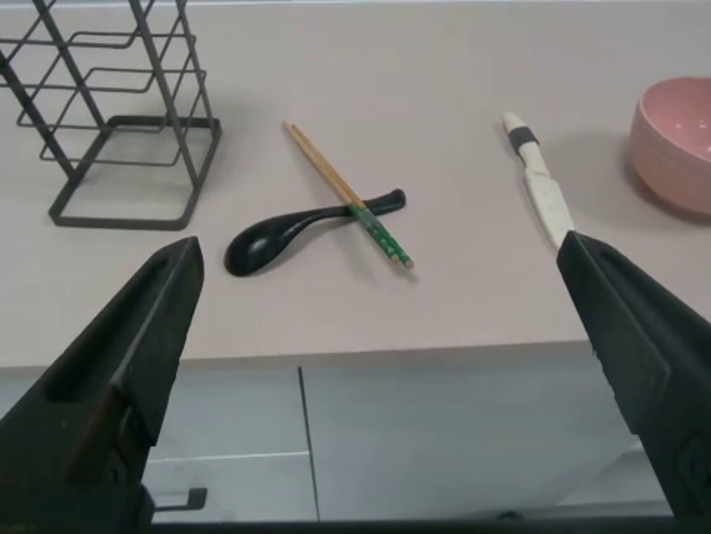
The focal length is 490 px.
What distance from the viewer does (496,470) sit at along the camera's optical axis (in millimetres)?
606

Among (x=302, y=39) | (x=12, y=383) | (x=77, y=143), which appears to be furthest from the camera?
(x=302, y=39)

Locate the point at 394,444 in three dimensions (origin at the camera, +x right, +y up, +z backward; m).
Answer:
(0.039, -0.179, -0.490)

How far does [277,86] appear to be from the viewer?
1.724ft

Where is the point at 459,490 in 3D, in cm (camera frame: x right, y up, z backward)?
(14.5, -31.0, -67.0)

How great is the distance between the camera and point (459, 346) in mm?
316

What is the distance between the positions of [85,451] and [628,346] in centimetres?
9.8

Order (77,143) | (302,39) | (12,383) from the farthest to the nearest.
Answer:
1. (302,39)
2. (77,143)
3. (12,383)

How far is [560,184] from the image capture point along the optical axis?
43.4 centimetres

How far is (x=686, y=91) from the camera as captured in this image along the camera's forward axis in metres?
0.44

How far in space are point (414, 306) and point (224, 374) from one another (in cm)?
13.8

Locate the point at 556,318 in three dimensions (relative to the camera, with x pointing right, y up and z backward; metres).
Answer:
(0.138, -0.035, -0.335)

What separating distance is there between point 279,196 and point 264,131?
98 millimetres

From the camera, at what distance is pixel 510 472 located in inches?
24.28

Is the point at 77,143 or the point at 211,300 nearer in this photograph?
the point at 211,300

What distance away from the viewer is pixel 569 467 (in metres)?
0.62

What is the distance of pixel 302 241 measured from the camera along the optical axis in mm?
371

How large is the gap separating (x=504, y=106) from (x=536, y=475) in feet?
1.54

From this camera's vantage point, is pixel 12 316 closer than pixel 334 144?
Yes

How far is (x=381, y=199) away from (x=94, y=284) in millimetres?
225

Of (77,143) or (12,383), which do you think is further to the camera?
(77,143)

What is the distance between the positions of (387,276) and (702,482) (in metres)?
0.28

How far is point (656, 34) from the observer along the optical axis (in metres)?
0.68
